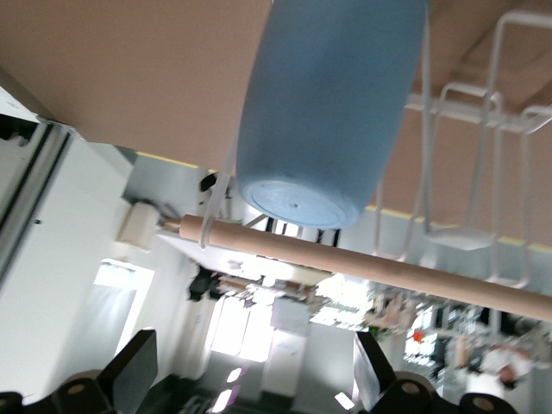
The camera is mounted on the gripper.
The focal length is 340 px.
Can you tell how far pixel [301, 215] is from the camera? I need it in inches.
6 in
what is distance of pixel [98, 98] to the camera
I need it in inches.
17 in
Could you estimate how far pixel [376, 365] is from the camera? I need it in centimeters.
12 cm
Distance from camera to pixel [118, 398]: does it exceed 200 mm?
nope
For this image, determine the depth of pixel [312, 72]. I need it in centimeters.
14 cm
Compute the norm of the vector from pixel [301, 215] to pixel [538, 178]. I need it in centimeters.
33 cm
